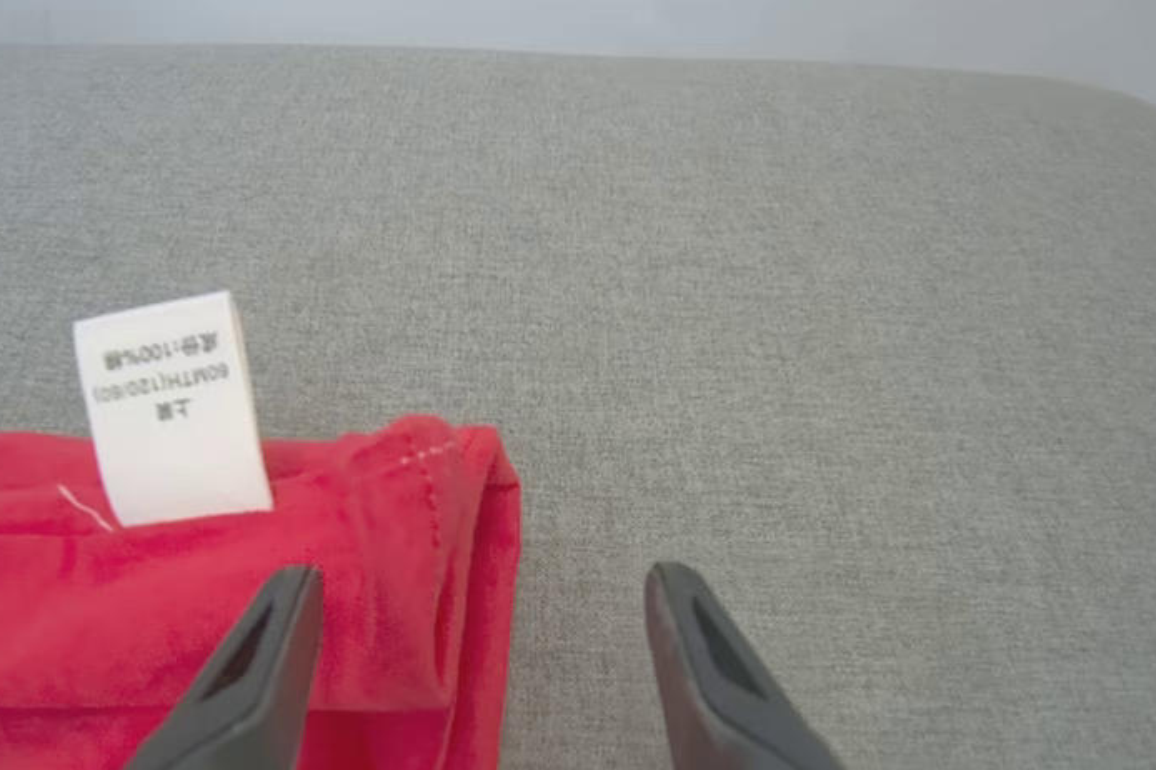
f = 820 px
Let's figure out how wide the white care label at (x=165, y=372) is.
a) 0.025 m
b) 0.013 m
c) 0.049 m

a

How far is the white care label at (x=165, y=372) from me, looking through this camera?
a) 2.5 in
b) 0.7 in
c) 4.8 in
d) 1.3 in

c

